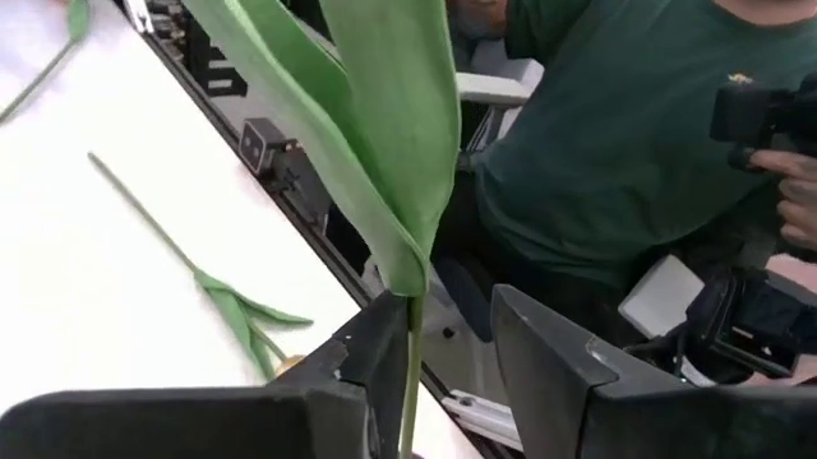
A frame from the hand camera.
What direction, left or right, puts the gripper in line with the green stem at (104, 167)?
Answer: left
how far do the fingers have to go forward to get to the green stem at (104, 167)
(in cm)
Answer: 28.4 centimeters
